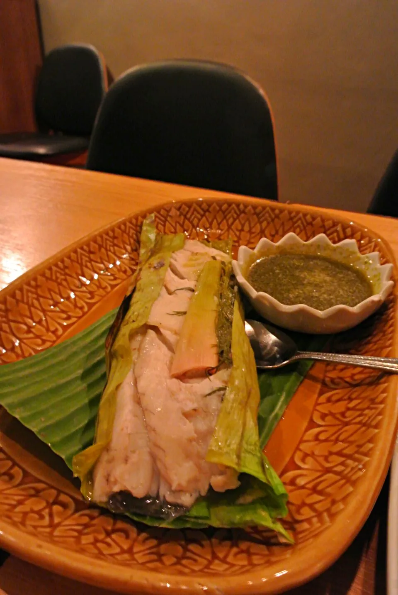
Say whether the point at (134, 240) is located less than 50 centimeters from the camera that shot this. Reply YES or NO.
YES

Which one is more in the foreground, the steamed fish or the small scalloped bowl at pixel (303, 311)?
steamed fish

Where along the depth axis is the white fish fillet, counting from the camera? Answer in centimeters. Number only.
23.9

